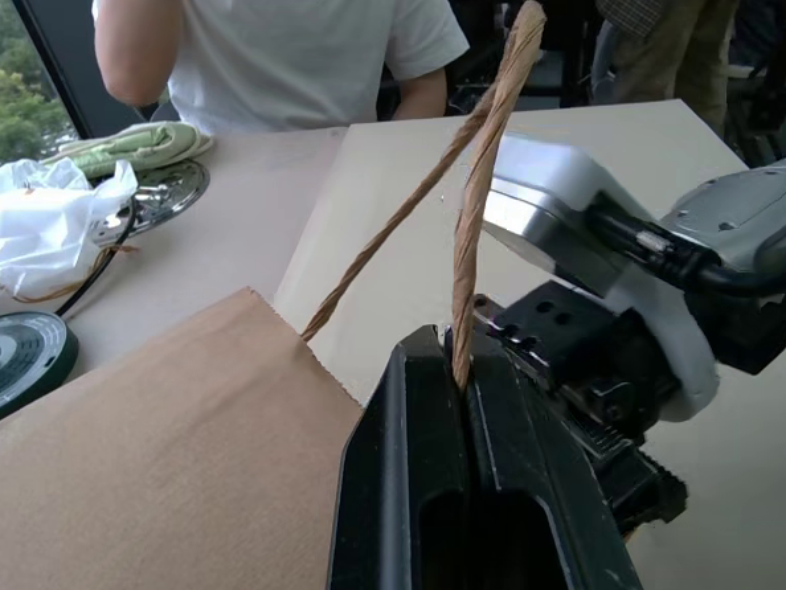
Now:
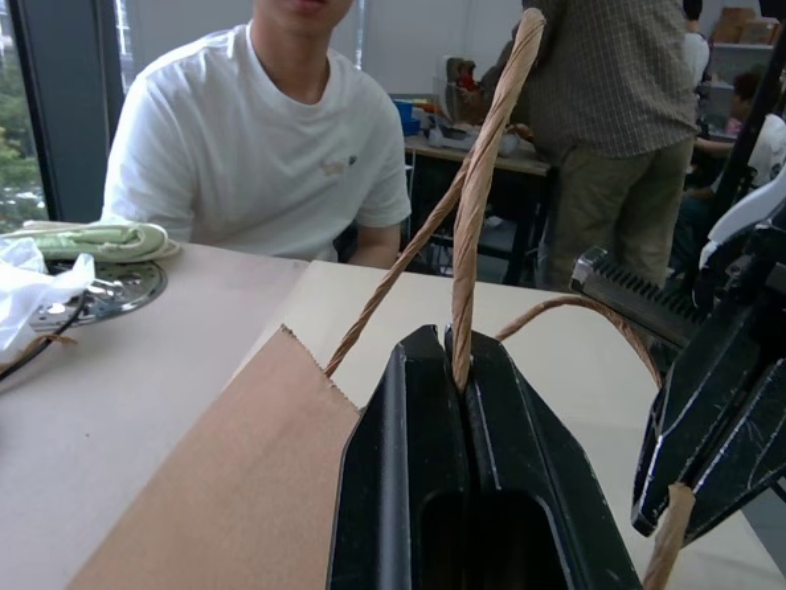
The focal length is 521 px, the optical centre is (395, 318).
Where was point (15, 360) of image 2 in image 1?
[87, 275]
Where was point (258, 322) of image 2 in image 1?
[308, 195]
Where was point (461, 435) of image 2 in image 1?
on the gripper
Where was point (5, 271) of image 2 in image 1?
[54, 194]
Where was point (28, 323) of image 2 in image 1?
[89, 239]
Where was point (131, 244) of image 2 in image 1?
[164, 144]
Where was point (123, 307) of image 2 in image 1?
[173, 209]
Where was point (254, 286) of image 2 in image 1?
[296, 162]
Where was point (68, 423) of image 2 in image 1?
[150, 323]
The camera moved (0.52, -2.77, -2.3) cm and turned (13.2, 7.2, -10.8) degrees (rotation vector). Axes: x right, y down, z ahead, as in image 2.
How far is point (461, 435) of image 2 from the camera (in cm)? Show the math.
In image 1: it moves with the camera, so can't triangulate
Depth by eye ≈ 6.5 cm
